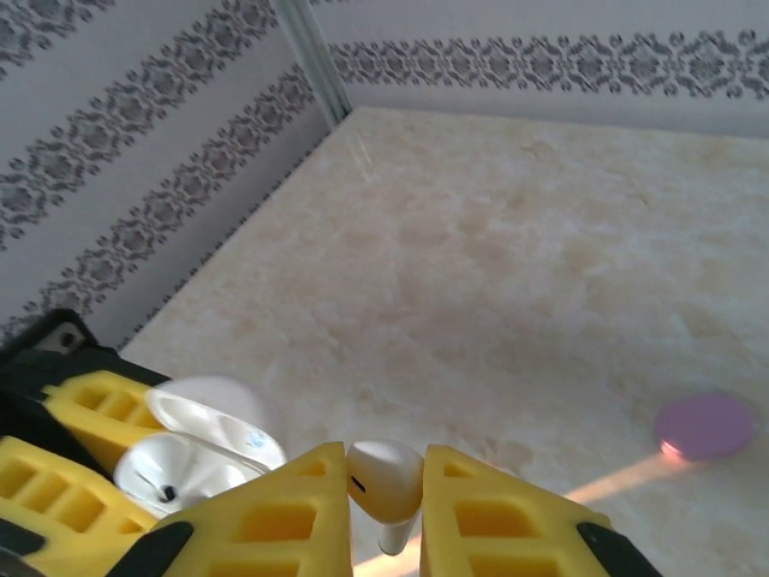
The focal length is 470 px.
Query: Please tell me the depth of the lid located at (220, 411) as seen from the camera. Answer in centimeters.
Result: About 12.9 centimeters
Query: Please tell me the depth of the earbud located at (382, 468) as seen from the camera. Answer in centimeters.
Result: About 8.8 centimeters
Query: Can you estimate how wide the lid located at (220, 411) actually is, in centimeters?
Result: About 2.0 centimeters
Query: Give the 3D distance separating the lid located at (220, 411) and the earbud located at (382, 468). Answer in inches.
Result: About 2.4 inches
